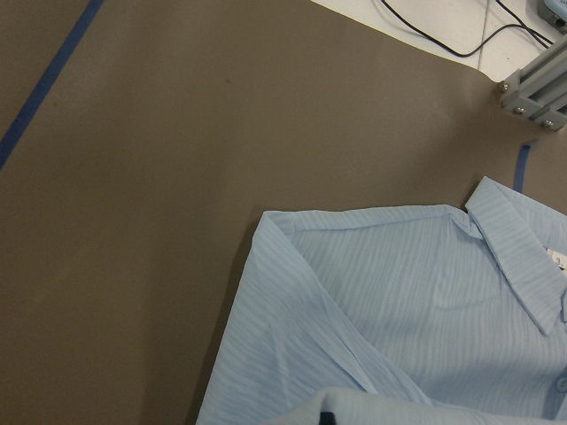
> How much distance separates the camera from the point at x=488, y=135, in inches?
15.2 in.
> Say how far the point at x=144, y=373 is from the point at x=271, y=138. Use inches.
~7.6 in
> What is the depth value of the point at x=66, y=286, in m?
Roughly 0.264 m from the viewpoint.
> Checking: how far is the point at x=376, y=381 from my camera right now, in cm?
I'd say 28.7 cm.
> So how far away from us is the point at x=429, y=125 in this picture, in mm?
Approximately 374 mm.
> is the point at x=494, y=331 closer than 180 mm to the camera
No
